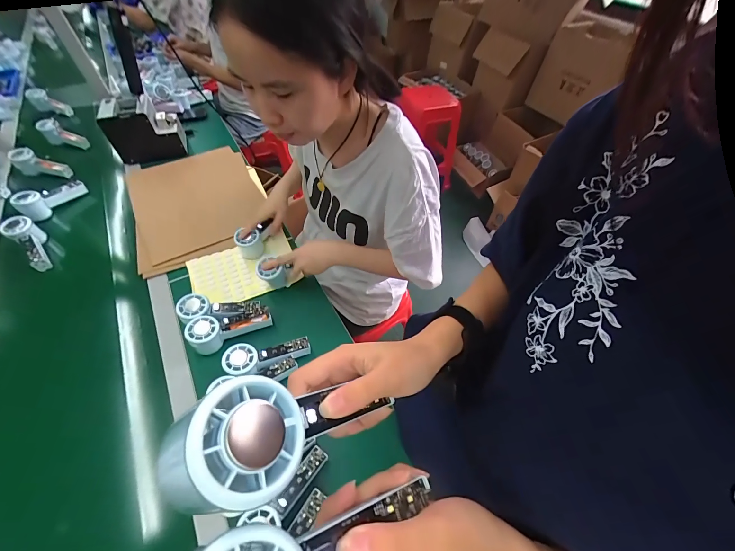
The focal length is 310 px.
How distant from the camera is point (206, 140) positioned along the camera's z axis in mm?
1047

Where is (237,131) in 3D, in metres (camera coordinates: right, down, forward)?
(-0.569, -0.631, 1.349)

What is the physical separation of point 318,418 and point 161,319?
23.68 inches

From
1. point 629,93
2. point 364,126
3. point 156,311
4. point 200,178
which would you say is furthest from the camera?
point 200,178

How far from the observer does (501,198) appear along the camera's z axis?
1.752 metres

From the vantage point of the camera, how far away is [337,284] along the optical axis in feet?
2.663

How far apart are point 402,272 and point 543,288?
1.266 ft

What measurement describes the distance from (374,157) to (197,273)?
472 millimetres

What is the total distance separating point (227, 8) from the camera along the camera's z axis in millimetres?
331

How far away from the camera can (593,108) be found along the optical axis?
8.76 inches

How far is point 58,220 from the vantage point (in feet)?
2.694

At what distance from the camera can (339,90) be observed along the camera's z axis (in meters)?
0.443

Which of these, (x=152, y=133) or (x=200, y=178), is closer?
(x=152, y=133)

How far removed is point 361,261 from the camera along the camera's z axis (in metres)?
0.650

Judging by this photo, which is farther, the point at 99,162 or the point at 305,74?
the point at 99,162

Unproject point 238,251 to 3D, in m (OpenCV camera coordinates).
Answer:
(-0.306, -0.058, 0.734)

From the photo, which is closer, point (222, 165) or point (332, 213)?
point (332, 213)

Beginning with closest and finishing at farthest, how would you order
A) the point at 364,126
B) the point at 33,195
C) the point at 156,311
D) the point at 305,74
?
1. the point at 305,74
2. the point at 364,126
3. the point at 156,311
4. the point at 33,195

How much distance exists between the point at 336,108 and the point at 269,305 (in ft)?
1.334

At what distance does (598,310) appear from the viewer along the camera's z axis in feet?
0.683

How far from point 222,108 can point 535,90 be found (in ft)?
6.309

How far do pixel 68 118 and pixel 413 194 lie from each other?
50.74 inches

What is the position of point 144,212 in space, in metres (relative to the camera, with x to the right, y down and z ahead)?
(-0.702, -0.199, 0.971)
